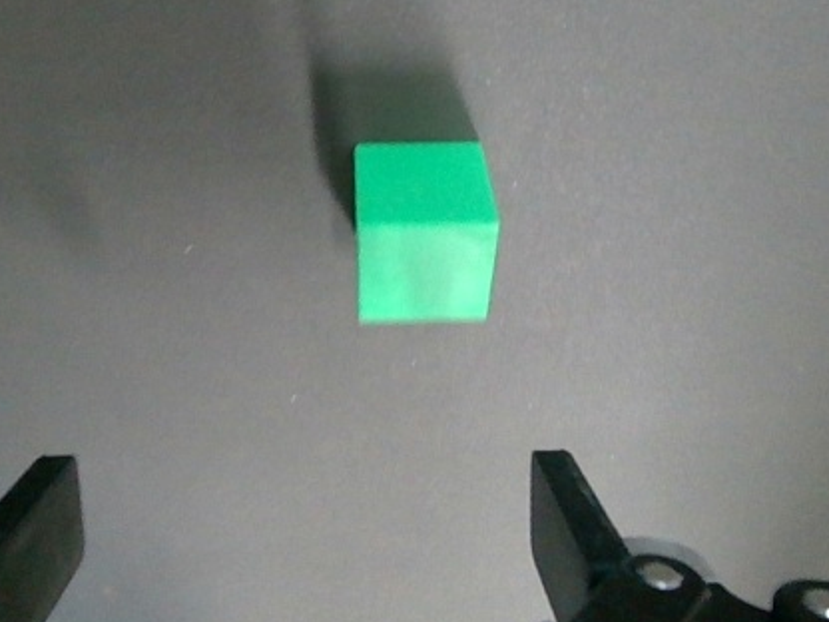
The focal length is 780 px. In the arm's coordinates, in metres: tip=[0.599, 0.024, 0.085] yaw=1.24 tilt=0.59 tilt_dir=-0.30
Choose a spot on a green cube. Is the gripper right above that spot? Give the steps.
Green cube: pixel (419, 230)
Spot straight below the gripper: (314, 232)
Gap right in the picture ≈ 0.028 m
Gap up in the picture ≈ 0.027 m
Picture right, in the arm's axes = (cos(yaw), sin(yaw)) = (cos(1.24), sin(1.24)) = (0.325, 0.946)
Picture up, in the arm's axes = (-sin(yaw), cos(yaw)) = (-0.946, 0.325)
Move = gap right × picture right + gap up × picture up = 0.028 × (0.325, 0.946) + 0.027 × (-0.946, 0.325) = (-0.016, 0.035) m
Goal = tip + move = (0.599, 0.024) + (-0.016, 0.035) = (0.583, 0.059) m
Distance to move = √((-0.016)² + 0.035²) = 0.038 m
Lined up (within 0.02 m)? 0.038 ≥ 0.02, so no
